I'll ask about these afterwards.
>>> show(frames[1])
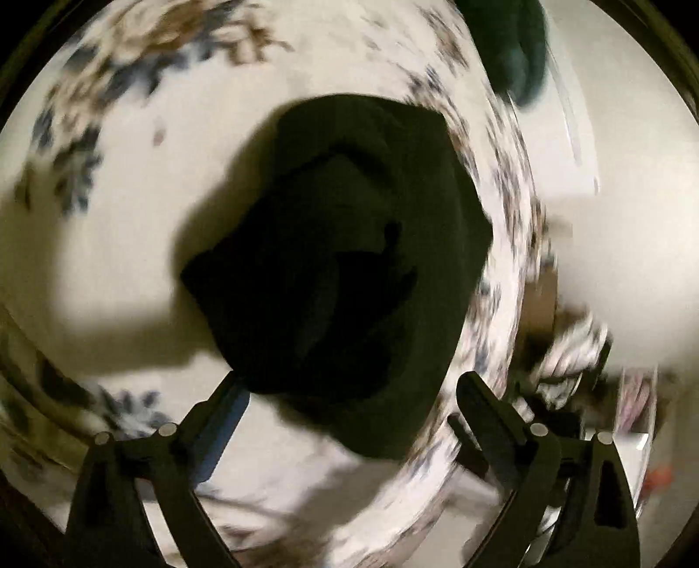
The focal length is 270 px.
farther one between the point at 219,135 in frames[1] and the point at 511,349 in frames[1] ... point at 511,349 in frames[1]
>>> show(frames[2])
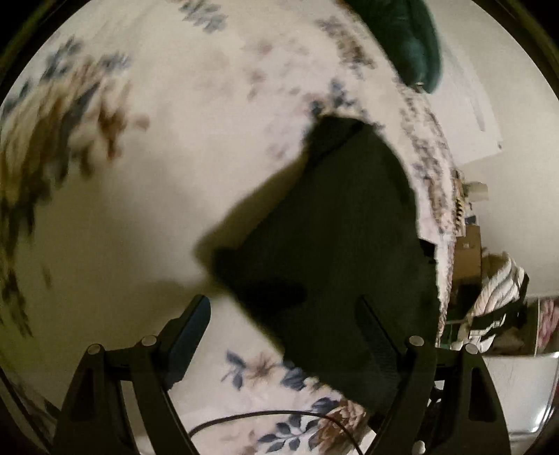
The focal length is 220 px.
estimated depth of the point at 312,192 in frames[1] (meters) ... 0.12
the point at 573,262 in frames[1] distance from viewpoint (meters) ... 1.49
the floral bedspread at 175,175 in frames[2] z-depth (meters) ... 0.14
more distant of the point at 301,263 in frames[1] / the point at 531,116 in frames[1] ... point at 531,116 in frames[1]
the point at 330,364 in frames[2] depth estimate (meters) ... 0.18
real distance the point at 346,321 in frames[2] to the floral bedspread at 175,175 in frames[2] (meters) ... 0.19
